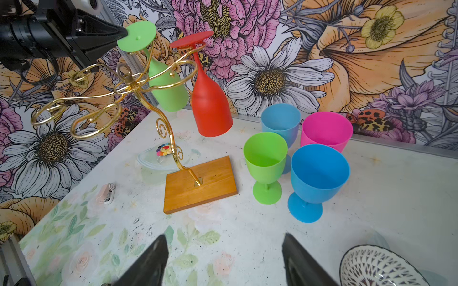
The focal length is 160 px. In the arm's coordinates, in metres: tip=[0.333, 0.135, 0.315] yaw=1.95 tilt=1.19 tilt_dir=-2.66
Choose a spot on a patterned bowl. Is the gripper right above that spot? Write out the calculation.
Patterned bowl: pixel (371, 265)
Spot straight below the gripper: (258, 281)
Error right in the image ~ 0.198 m
Error up in the image ~ 0.015 m
Image right, in the arm's axes = (cos(yaw), sin(yaw)) = (cos(1.95), sin(1.95)) = (-0.370, 0.929)
Image up, in the arm's axes = (-sin(yaw), cos(yaw)) = (-0.929, -0.370)
Move = error right * image right + error up * image up = 0.198 * (-0.370, 0.929) + 0.015 * (-0.929, -0.370) = (-0.087, 0.178) m
New position = tip + move = (0.333, 0.135) + (-0.087, 0.178) = (0.246, 0.313) m
Length of the move = sqrt((-0.087)**2 + 0.178**2) = 0.198 m
Lined up (within 0.02 m)? 0.198 >= 0.02, so no
